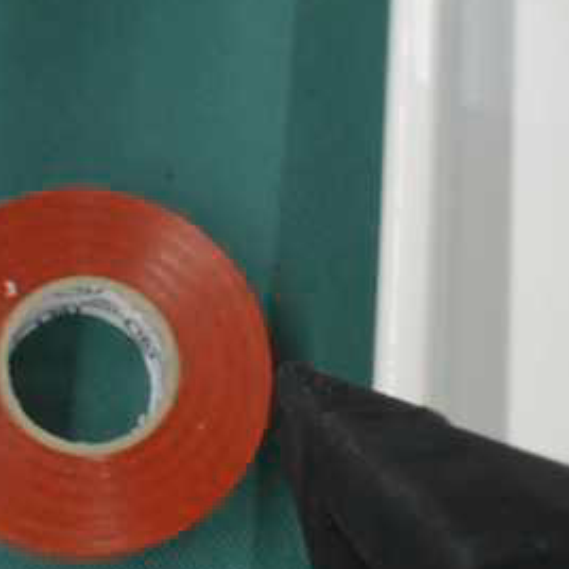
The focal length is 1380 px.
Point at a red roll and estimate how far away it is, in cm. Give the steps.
Location: (92, 497)
Opposite edges: (48, 192), (135, 553)
Apparent span = √((135 - 48)² + (553 - 192)²) = 371 px
Actual span ≈ 7.5 cm
Distance = focal length × actual span / apparent span = 1380 × 7.5 / 371 = 27.9 cm
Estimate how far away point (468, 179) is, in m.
0.315
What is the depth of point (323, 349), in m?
0.300
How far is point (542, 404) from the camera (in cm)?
30.3
